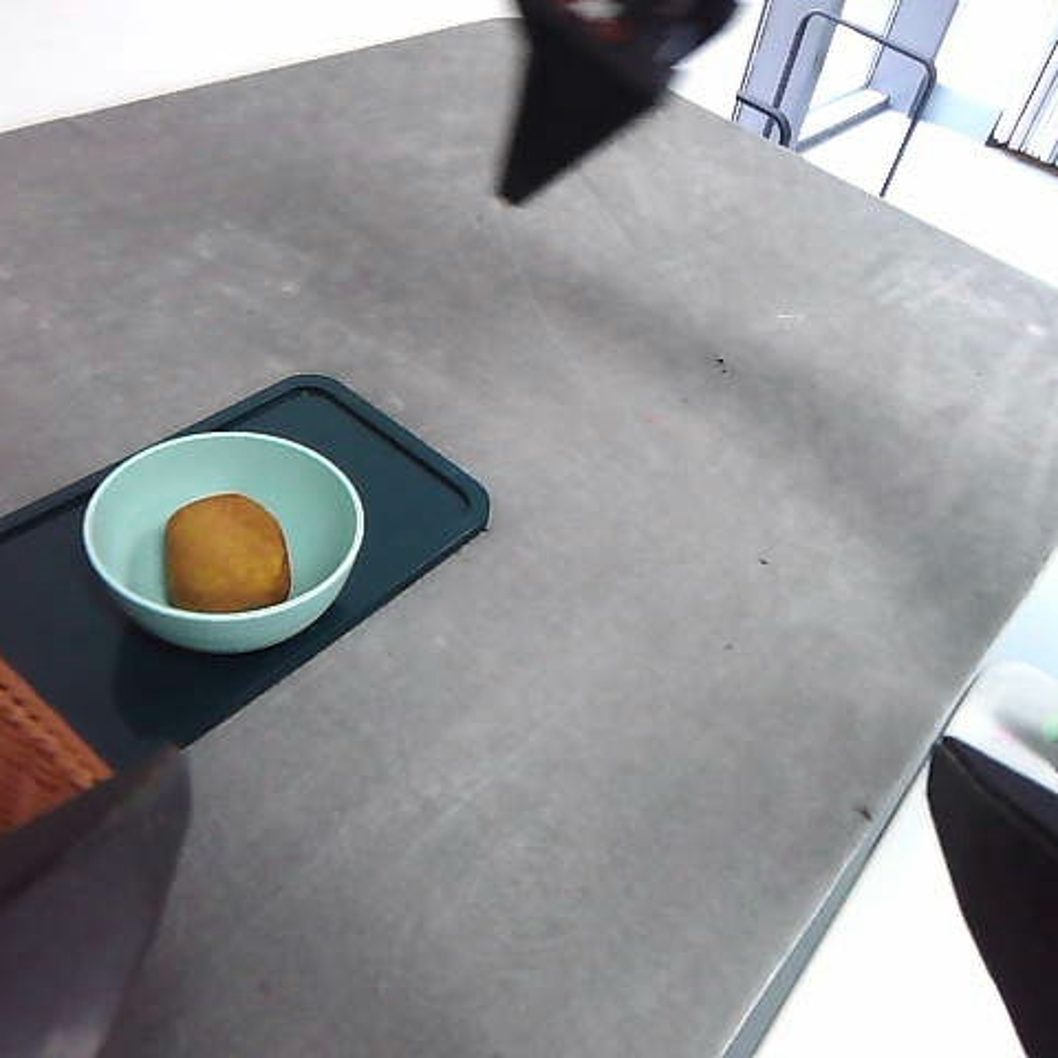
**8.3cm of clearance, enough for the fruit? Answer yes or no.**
Yes.

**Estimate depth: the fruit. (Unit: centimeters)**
The depth is 46.2cm.

